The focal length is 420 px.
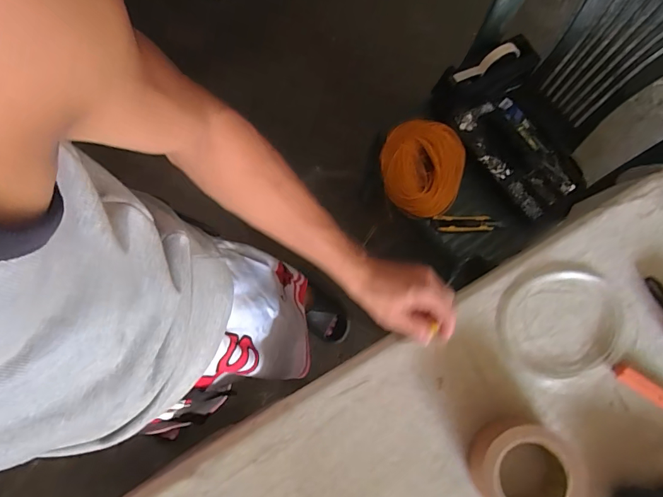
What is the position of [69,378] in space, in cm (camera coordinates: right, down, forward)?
(-18.3, 9.1, 29.3)

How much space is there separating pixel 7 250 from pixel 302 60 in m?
2.04

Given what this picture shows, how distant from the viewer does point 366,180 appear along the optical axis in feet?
4.47

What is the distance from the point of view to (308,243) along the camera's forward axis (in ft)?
1.39

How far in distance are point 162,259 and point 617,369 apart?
52.9 cm

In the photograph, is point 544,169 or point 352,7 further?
point 352,7

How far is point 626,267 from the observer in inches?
21.36

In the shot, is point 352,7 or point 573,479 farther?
point 352,7

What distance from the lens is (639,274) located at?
53.8cm

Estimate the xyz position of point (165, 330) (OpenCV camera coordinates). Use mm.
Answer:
(-141, 69, 356)

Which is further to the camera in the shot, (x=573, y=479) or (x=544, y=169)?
(x=544, y=169)

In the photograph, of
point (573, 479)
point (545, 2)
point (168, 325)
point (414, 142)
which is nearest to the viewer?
point (168, 325)

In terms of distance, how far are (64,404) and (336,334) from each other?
974mm

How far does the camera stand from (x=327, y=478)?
19.78 inches

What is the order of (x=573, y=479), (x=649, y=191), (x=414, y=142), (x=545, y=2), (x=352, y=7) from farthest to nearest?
(x=352, y=7) → (x=545, y=2) → (x=414, y=142) → (x=649, y=191) → (x=573, y=479)

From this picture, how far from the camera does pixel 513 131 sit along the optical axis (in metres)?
0.94

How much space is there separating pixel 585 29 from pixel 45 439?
3.318 feet

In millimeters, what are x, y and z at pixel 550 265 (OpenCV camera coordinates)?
(285, 23, 545)

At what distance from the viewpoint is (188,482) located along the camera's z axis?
49.9 centimetres

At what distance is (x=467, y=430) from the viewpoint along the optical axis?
0.51m

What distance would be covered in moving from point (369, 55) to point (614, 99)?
1.41 meters

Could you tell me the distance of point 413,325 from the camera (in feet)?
1.53

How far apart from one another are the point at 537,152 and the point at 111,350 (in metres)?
0.93
